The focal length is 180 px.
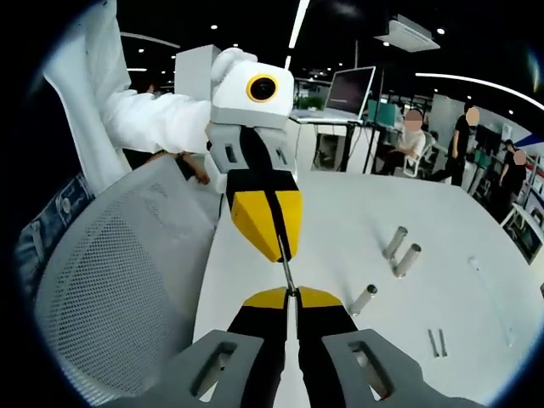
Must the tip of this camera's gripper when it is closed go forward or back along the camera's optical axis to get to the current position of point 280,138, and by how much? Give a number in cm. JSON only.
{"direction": "forward", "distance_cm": 4.1}

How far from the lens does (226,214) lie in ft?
1.192

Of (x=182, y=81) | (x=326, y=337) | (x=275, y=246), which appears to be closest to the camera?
(x=326, y=337)

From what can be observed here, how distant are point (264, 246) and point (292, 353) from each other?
150 millimetres

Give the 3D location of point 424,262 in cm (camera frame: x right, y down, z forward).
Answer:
(28.0, 10.6, 26.3)

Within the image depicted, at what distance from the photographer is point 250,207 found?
4.25 inches

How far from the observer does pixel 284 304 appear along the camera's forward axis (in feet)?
0.287

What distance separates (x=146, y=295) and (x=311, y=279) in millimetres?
226

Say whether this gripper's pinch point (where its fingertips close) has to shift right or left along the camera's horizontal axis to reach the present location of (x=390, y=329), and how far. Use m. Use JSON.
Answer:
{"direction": "right", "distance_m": 0.141}

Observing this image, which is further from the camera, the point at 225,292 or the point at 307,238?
the point at 307,238

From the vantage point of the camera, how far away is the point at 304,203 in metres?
0.411

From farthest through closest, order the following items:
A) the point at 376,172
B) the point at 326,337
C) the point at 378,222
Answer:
1. the point at 376,172
2. the point at 378,222
3. the point at 326,337

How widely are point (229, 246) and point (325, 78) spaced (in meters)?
5.229

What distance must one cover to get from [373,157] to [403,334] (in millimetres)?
2193

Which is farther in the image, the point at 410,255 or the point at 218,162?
the point at 410,255

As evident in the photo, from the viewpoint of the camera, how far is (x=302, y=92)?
4.177 metres

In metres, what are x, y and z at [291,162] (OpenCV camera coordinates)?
(0.008, -0.038, 0.150)

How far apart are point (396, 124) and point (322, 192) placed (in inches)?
62.02

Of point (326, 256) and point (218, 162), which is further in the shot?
point (326, 256)

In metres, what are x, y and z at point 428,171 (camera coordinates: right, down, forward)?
(2.742, -0.690, 2.511)

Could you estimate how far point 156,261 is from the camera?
0.191 metres

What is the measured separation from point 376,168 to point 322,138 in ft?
2.840

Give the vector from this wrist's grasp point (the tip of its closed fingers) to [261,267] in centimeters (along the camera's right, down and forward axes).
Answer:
(-3.5, 2.7, 13.5)

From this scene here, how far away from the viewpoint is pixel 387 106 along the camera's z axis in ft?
4.380

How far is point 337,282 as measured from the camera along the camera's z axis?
0.241m

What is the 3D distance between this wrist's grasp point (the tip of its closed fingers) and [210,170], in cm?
10.8

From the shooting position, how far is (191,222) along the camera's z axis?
277mm
